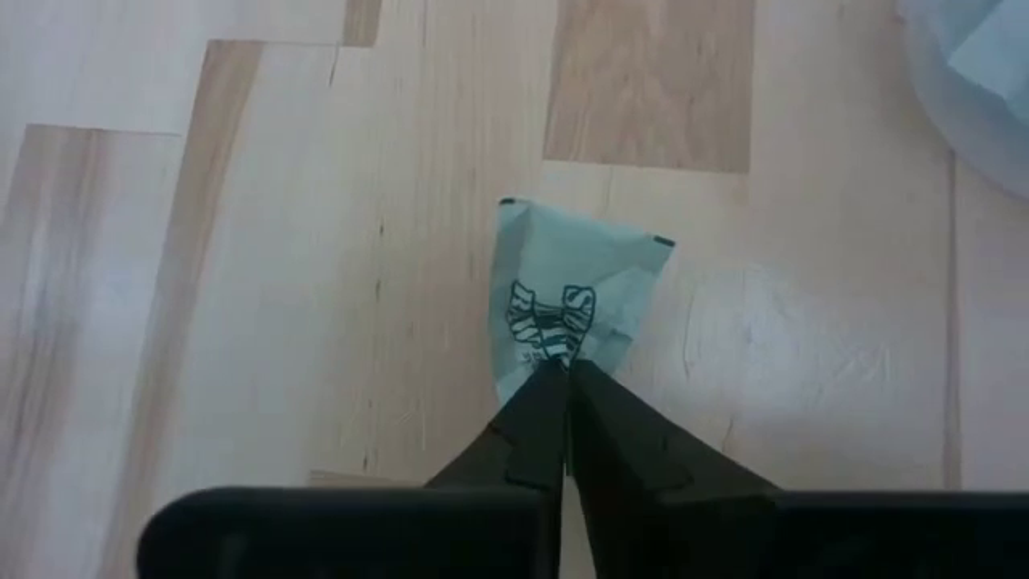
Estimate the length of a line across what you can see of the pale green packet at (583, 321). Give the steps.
True size ≈ 3.0 cm
Edges: (490, 296), (636, 335)
Size in pixels = √((636 - 490)² + (335 - 296)²) = 151 px
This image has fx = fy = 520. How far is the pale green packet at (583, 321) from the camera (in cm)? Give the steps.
Depth = focal length × true size / size in pixels = 520 × 3.0 / 151 = 10.3 cm
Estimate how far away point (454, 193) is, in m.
0.11
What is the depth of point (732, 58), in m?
0.11
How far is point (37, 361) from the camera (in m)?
0.11
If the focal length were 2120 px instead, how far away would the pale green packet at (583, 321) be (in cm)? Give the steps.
Depth = focal length × true size / size in pixels = 2120 × 3.0 / 151 = 42.1 cm
